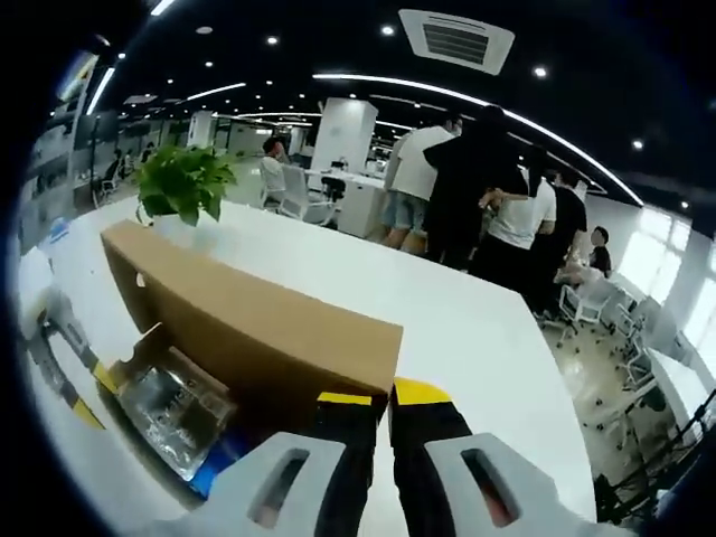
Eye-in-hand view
Input: Estimate how far from the lens the spot at (414, 73) is. (Unit: meters) Digits only.
Output: 2.5
Input: Which one is deeper in the image, the spot at (365, 148) or the spot at (486, 333)?
Output: spot at (365, 148)
Input: Which sits in front relative to the camera, the spot at (523, 105) or the spot at (256, 123)?
Output: spot at (523, 105)
Input: Estimate how far from the lens the spot at (363, 157) is. (Unit: meters) Digits only.
Output: 5.3
Input: Please report the distance between the lens and the spot at (411, 364). (Unit: meters) Digits only.
Output: 0.4
Input: Tell me how far it is between the spot at (365, 148) and the spot at (414, 73). (Unit: meters) Digits only.
Output: 2.9
